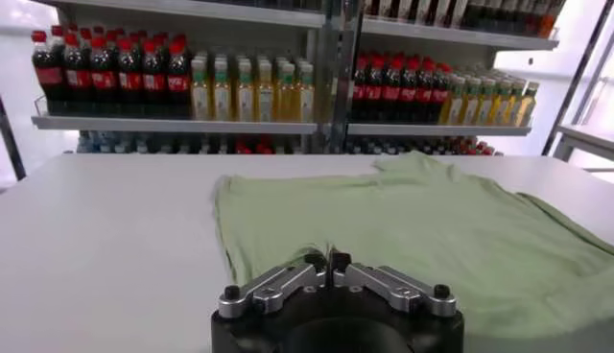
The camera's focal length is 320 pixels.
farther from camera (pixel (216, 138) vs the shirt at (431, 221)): pixel (216, 138)
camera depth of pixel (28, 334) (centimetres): 27.3
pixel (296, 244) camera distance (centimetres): 41.5
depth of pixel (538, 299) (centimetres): 33.7
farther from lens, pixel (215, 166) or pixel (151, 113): pixel (151, 113)
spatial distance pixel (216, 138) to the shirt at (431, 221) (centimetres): 99.6
